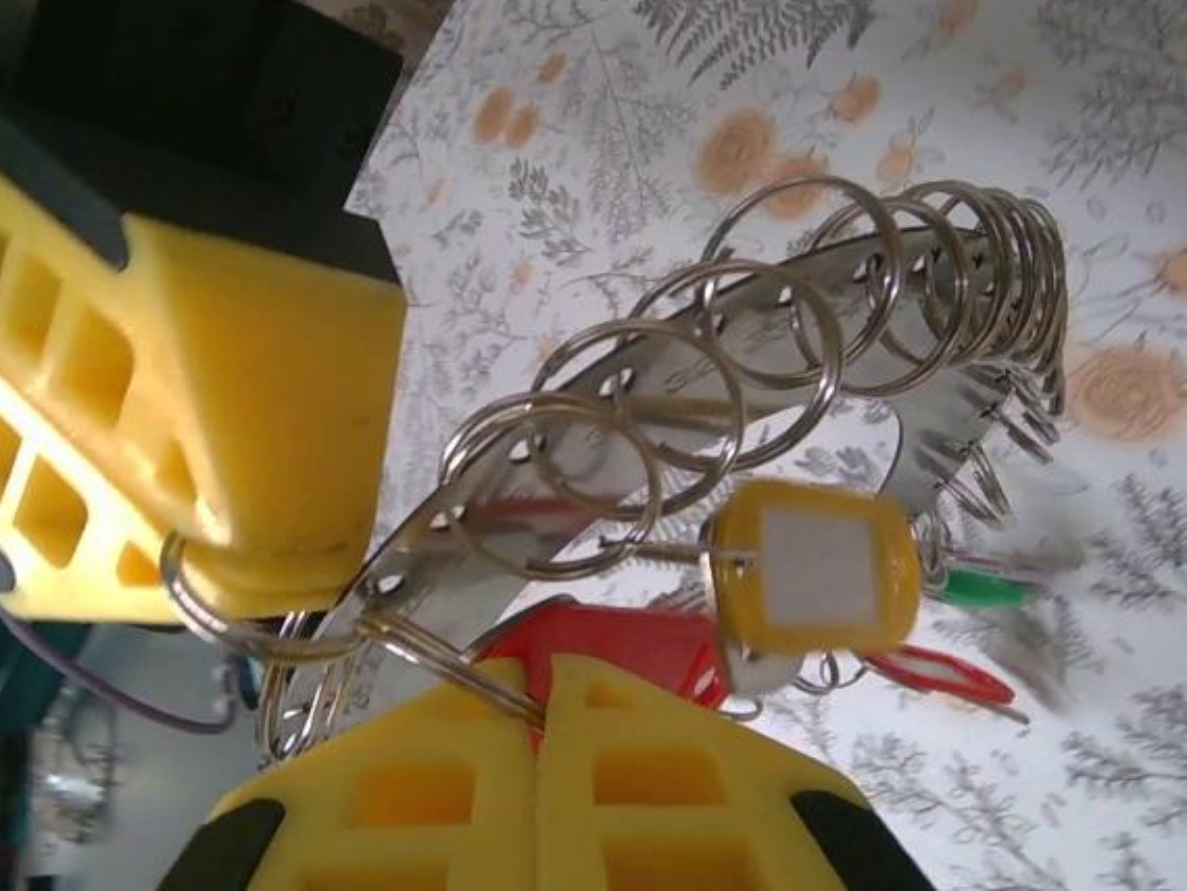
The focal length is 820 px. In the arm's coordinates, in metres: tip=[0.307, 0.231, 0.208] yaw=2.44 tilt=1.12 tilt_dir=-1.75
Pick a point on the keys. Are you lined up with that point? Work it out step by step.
Keys: pixel (816, 566)
Where the gripper would land if it went straight down: (1066, 740)
Offset right in the image ≈ 0.024 m, ignoring height (the point only appears left of the landing spot because of the viewpoint)
Offset up in the image ≈ 0.015 m
Image right, in the arm's axes = (cos(yaw), sin(yaw)) = (cos(2.44), sin(2.44)) = (-0.764, 0.645)
Image up, in the arm's axes = (-sin(yaw), cos(yaw)) = (-0.645, -0.764)
Move = offset right × image right + offset up × image up = 0.024 × (-0.764, 0.645) + 0.015 × (-0.645, -0.764) = (-0.028, 0.004) m
New position = tip + move = (0.307, 0.231) + (-0.028, 0.004) = (0.279, 0.235) m
Distance to move = √((-0.028)² + 0.004²) = 0.028 m
Lined up (within 0.02 m)? 0.028 ≥ 0.02, so no
